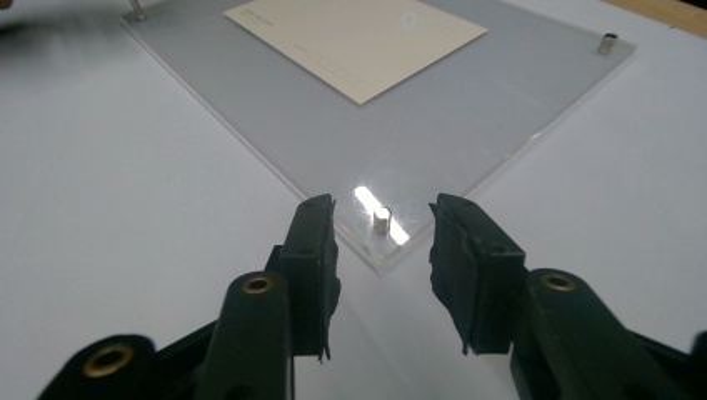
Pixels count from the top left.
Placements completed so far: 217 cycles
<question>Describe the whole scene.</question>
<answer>A black gripper with two fingers reaches in from the bottom over a white surface. Ahead of it lies a clear flat panel with short metal posts near its corners, and a cream-coloured card rests on the panel. A strip of brown shows at the top right edge.</answer>
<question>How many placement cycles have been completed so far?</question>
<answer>So far, 217 cycles have been completed.</answer>
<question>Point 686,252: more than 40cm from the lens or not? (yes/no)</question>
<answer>no</answer>
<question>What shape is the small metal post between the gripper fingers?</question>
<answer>A short cylinder</answer>
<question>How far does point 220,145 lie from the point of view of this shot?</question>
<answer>roughly 21.3cm</answer>
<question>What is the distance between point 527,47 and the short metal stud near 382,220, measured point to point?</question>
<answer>roughly 19.4cm</answer>
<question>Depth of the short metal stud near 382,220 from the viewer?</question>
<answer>roughly 17.1cm</answer>
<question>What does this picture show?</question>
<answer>A black two-fingered gripper is open in front of a clear plastic sheet with small metal posts and a cream-coloured card on it.</answer>
